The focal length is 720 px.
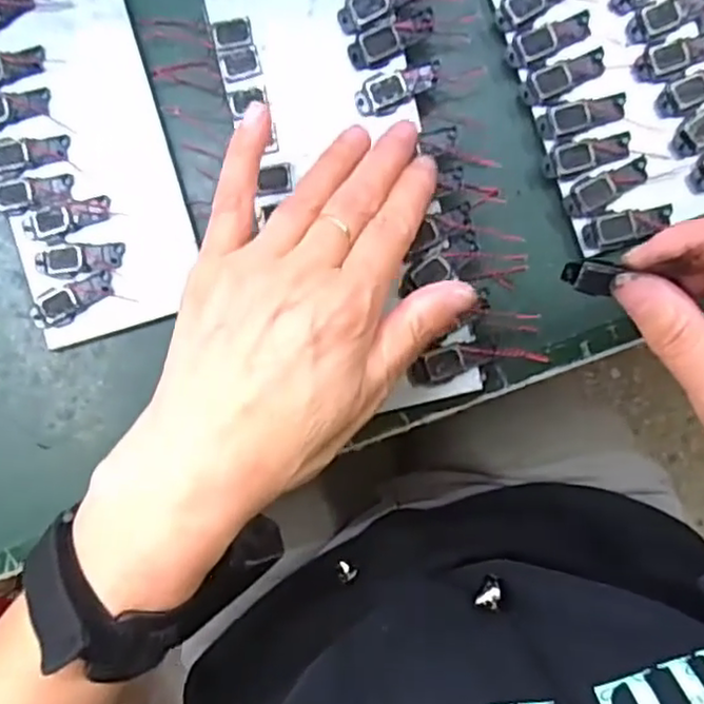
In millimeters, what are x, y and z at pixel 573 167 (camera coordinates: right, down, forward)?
(99, -82, 319)

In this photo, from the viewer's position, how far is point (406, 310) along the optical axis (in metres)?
0.27

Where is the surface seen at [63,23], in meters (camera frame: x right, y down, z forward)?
(-0.132, -0.150, 0.326)

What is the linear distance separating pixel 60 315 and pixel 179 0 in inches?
6.13

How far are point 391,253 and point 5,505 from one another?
0.22 meters

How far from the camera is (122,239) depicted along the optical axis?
0.33 m

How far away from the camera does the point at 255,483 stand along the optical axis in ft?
0.84

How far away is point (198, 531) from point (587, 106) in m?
0.24

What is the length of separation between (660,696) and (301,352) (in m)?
0.16

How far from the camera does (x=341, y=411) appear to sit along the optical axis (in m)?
0.26

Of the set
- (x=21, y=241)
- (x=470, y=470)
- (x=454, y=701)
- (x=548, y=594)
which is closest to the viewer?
(x=454, y=701)

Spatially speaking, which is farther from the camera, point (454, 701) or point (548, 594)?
point (548, 594)

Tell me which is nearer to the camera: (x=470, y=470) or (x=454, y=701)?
(x=454, y=701)

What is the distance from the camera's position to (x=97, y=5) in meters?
0.33

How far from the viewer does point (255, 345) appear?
0.25 m

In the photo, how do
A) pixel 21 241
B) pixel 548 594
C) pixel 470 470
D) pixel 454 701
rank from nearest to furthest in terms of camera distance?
pixel 454 701
pixel 548 594
pixel 21 241
pixel 470 470

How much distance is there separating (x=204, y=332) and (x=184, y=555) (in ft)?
0.26

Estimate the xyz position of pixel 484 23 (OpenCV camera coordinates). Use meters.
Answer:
(0.060, -0.149, 0.324)

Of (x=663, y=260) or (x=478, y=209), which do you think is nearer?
(x=663, y=260)

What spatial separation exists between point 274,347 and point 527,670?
0.14 m

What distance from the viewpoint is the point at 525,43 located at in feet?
1.05

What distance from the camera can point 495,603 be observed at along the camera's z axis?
0.30 metres

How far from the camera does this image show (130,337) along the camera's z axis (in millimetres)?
333
